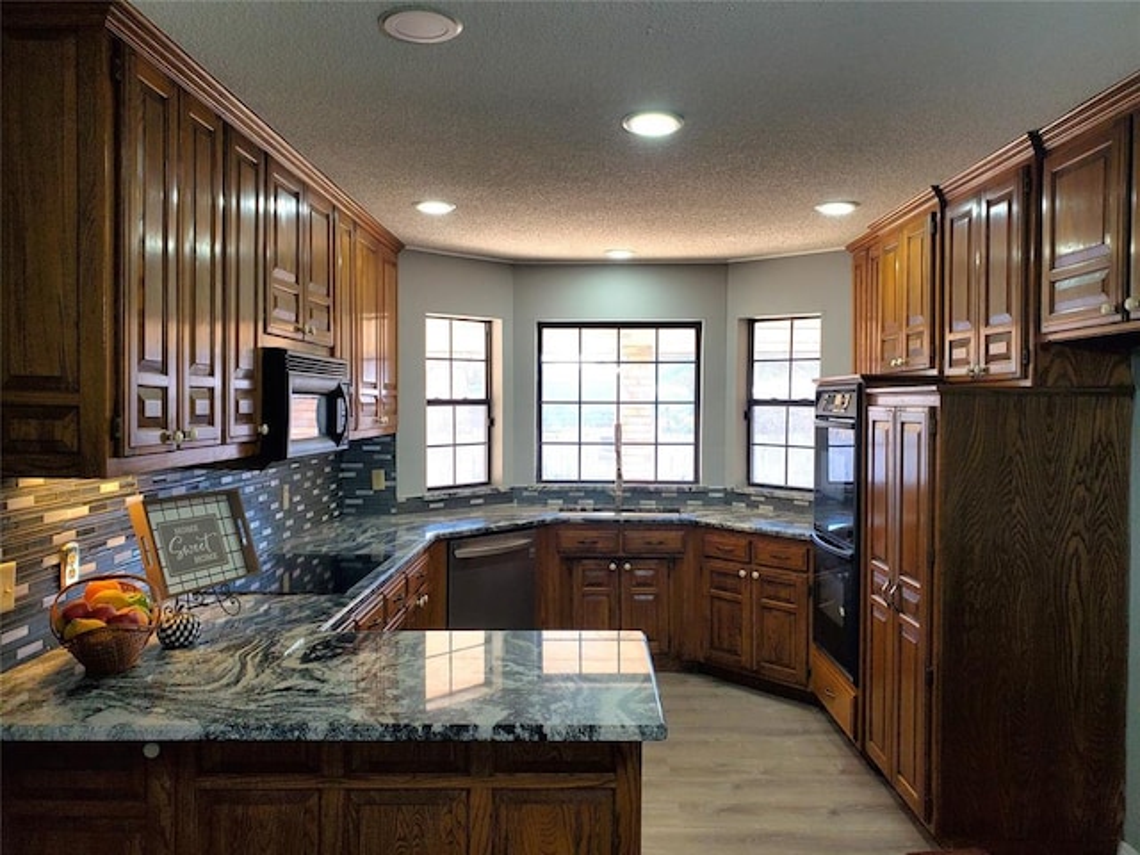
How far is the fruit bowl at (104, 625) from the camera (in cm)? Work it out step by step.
Edge pixels: (49, 621), (158, 621)
True span ≈ 25.4 cm
Apparent span = 158 - 49 = 109 px
Focal length ≈ 800 px
Depth = focal length × true span / apparent span = 800 × 25.4 / 109 = 186.4 cm
